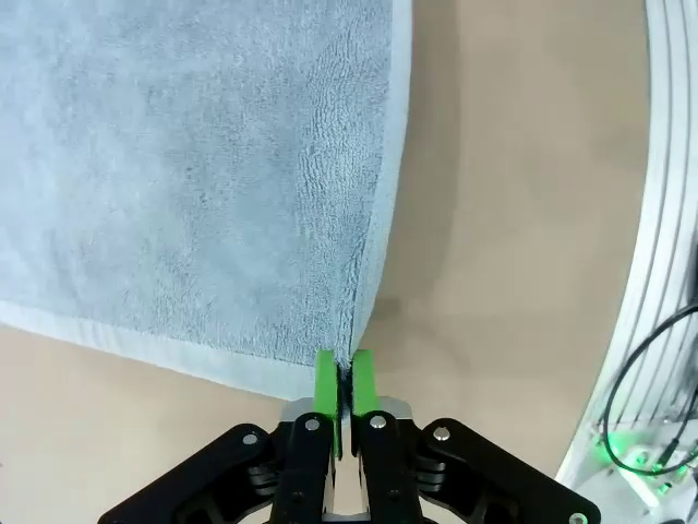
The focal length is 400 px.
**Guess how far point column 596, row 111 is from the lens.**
approx. 6 inches

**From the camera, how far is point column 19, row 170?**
approx. 7 inches

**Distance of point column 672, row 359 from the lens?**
approx. 13 inches

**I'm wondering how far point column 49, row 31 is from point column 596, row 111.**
approx. 11 inches

